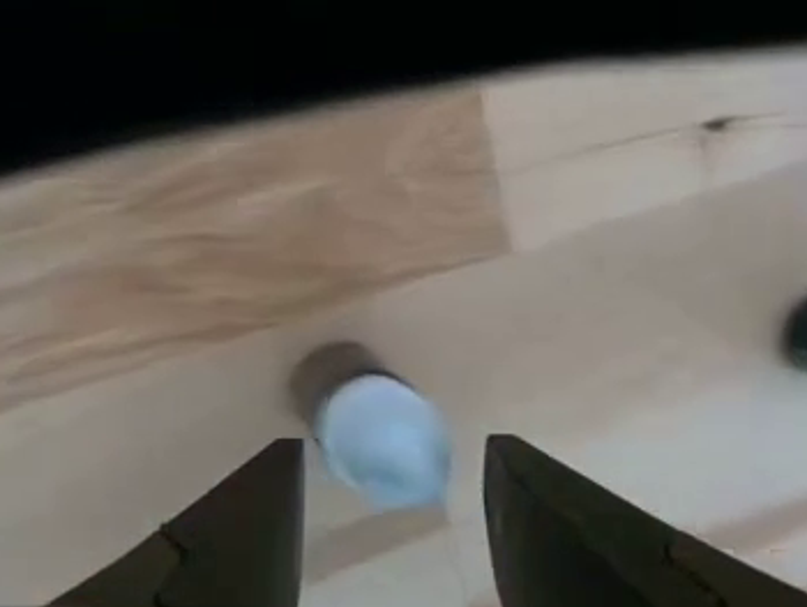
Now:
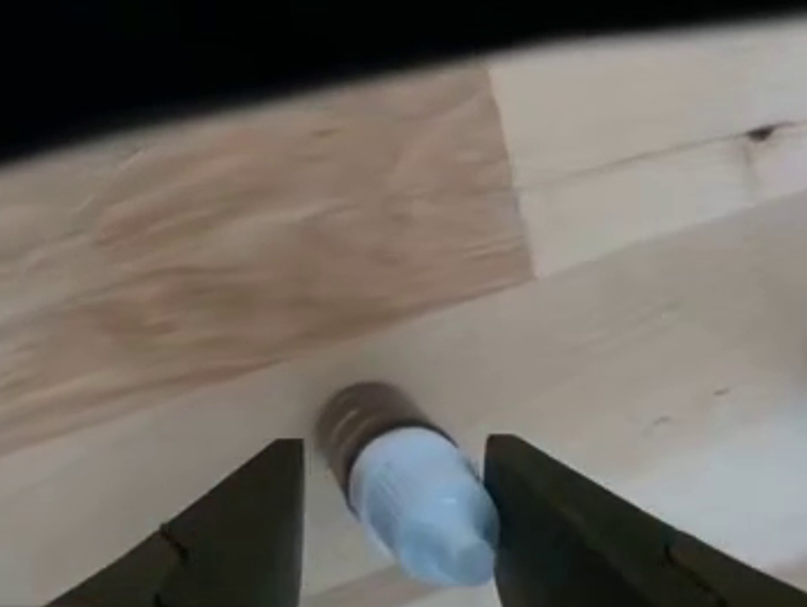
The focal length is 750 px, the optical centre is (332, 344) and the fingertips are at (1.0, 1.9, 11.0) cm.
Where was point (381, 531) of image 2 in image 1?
[349, 468]
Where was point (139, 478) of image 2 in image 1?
[150, 427]
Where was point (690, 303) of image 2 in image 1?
[652, 277]
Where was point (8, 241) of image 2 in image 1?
[36, 207]
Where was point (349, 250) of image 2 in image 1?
[346, 223]
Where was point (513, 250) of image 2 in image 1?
[493, 226]
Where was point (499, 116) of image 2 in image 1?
[482, 108]
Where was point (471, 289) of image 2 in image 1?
[455, 260]
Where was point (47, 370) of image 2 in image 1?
[69, 325]
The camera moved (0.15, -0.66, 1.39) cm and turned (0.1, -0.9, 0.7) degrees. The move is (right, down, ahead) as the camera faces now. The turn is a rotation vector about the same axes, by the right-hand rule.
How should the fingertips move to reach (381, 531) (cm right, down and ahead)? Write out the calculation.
Match in image 1: (349, 468)
Lens distortion: small
With the camera's turn undone = (349, 468) rotated by (-0.1, 0.9, -0.7) degrees = (362, 469)
Disparity in y = 469 − 531 = -62 px
Pixels from centre = 469 − 344 = 125 px
Depth = (focal length × move down − pixels from centre × move ahead) / disparity = (750 × (-0.66) − 125 × 1.39) / (-62) = (-495 − 173.75) / (-62) = -668.75 / (-62) = 10.8 cm
Right of the camera = (x − centre x) × depth / focal length = (381 − 332) × 10.8 / 750 = 0.7 cm
Down from the camera = (y − centre y) × depth / focal length = (531 − 344) × 10.8 / 750 = 2.7 cm
From the fingertips = (right, down, depth) − fingertips = (0.7, 2.7, 10.8) − (1.0, 1.9, 11.0) = (-0.3, 0.8, -0.2) cm
Is that point where the fingertips would close? yes
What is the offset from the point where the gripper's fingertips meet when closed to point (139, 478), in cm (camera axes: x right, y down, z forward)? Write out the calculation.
Match in image 1: (150, 427)
Lens distortion: small
With the camera's turn undone = (150, 427) rotated by (-0.1, 0.9, -0.7) degrees = (163, 430)
Disparity in y = 430 − 478 = -48 px
Pixels from centre = 430 − 344 = 86 px
Depth = (focal length × move down − pixels from centre × move ahead) / disparity = (750 × (-0.66) − 86 × 1.39) / (-48) = (-495 − 119.54) / (-48) = -614.54 / (-48) = 12.8 cm
Right of the camera = (x − centre x) × depth / focal length = (139 − 332) × 12.8 / 750 = -3.3 cm
Down from the camera = (y − centre y) × depth / focal length = (478 − 344) × 12.8 / 750 = 2.3 cm
From the fingertips = (right, down, depth) − fingertips = (-3.3, 2.3, 12.8) − (1.0, 1.9, 11.0) = (-4.3, 0.4, 1.8) cm
Is that point where the fingertips would close? no
